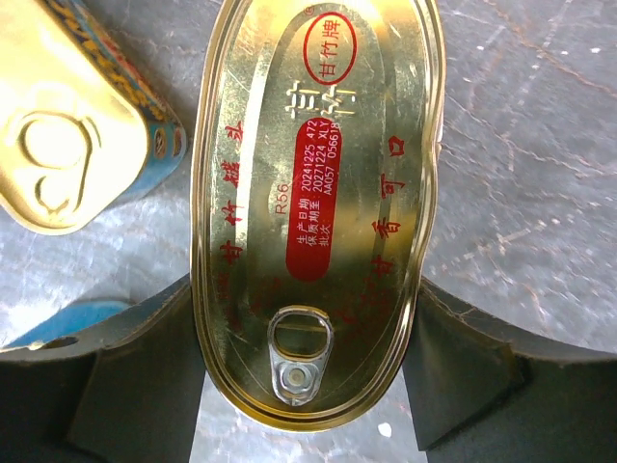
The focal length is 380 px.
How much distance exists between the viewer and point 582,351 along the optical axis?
69 millimetres

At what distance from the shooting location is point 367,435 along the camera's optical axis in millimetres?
202

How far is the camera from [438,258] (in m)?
0.179

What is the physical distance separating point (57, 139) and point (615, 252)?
237 mm

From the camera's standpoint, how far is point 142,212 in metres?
0.174

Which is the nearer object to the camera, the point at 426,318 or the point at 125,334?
the point at 125,334

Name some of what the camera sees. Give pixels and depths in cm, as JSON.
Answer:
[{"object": "sharply focused oval tin", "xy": [318, 193], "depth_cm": 11.2}]

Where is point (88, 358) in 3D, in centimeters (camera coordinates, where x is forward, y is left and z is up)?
(6.3, 3.7, -2.1)

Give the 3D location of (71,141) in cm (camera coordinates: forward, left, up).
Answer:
(11.9, 7.6, 2.9)

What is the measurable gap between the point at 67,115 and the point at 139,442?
0.322ft

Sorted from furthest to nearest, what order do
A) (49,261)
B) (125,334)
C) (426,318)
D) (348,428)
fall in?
(348,428) > (49,261) > (426,318) > (125,334)

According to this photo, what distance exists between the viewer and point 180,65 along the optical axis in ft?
0.523

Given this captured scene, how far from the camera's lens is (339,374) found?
114mm

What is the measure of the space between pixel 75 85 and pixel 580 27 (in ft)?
0.633

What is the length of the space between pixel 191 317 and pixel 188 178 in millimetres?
76

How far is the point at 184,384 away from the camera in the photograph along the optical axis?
0.110 metres

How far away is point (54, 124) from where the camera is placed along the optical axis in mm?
118

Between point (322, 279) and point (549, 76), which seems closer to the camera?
point (322, 279)
